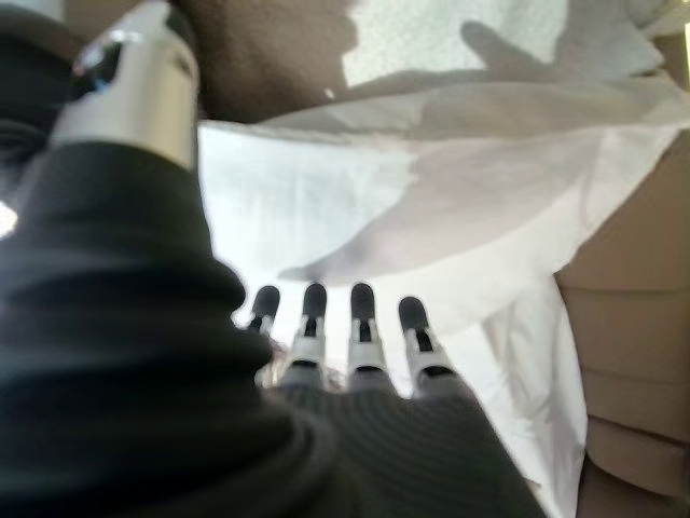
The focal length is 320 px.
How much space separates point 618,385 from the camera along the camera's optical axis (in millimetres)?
503

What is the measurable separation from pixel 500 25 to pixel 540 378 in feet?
1.603

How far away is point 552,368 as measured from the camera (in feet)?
1.584

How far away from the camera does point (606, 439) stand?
1.984ft

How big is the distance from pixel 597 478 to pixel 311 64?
98.3cm

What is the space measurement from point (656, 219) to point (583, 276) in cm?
10.7

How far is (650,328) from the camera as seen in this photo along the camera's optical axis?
40.7cm

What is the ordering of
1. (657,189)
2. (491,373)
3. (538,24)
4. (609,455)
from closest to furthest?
(538,24), (657,189), (491,373), (609,455)

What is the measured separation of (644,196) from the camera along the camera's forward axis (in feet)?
1.049

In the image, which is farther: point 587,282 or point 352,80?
point 587,282

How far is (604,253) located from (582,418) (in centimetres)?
38.2

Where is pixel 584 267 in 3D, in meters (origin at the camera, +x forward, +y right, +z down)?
(0.404, 0.351, -0.002)

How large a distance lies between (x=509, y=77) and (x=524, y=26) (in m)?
0.027

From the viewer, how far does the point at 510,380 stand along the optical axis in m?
0.459

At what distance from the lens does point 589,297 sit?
16.82 inches

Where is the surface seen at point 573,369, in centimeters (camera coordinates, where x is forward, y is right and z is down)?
(50.5, 41.8, 16.2)

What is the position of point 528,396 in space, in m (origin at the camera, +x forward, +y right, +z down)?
(0.483, 0.331, 0.195)

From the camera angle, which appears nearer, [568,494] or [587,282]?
[587,282]

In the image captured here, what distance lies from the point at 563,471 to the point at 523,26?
75.4cm

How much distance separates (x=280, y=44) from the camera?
0.684ft

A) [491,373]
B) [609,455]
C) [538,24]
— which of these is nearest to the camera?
[538,24]

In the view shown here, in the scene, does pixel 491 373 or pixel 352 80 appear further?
pixel 491 373

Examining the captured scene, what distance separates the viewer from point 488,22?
183 mm
